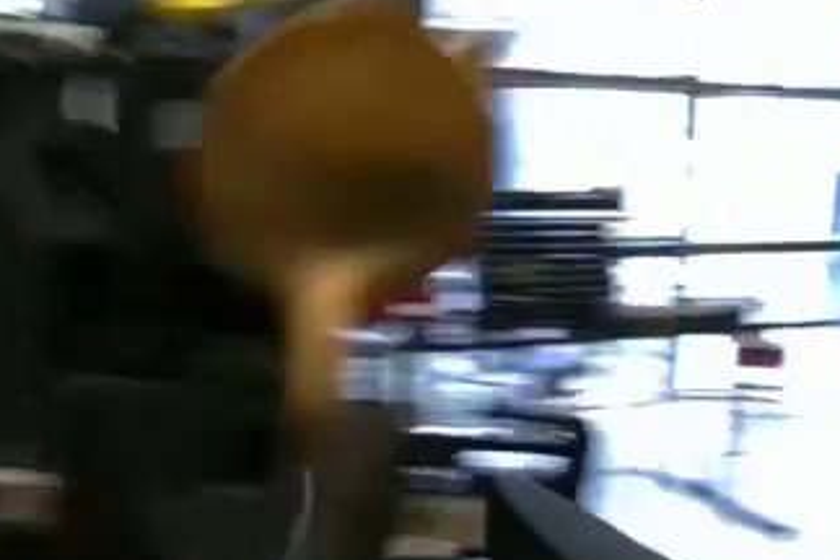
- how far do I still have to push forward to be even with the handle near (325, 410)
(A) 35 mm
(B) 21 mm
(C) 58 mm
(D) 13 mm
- (C) 58 mm
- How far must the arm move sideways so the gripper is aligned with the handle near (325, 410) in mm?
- left 14 mm
